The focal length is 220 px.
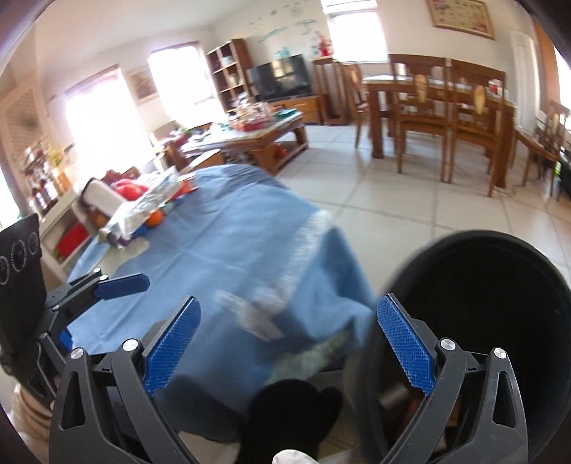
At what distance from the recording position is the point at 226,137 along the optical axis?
86.14 inches

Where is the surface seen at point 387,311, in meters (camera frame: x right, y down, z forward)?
(0.051, 0.037, 0.099)

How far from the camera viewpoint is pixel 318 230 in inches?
11.78

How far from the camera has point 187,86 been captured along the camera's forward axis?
11.112ft

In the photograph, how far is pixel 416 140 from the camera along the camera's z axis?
222.2 centimetres

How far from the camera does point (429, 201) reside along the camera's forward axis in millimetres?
1395

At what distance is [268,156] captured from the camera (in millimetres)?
2108

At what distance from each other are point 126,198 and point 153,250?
3.846 ft

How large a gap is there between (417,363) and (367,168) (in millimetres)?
2114

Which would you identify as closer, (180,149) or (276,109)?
(276,109)

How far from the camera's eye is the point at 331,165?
2.13 meters

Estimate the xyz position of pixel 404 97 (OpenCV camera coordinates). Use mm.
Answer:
(1013, -1221, 1416)

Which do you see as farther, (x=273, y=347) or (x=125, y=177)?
(x=125, y=177)

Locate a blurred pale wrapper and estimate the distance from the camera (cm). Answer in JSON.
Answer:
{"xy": [253, 314], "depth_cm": 21.4}

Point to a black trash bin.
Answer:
(482, 321)

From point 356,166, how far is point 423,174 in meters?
0.66

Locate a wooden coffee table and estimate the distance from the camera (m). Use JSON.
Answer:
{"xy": [257, 139], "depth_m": 1.918}

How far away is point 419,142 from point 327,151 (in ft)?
3.88

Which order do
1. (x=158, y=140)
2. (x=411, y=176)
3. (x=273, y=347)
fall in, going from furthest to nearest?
(x=158, y=140)
(x=411, y=176)
(x=273, y=347)

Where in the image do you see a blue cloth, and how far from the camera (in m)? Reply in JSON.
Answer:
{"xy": [228, 246], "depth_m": 0.301}

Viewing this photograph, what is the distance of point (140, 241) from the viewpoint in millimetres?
391
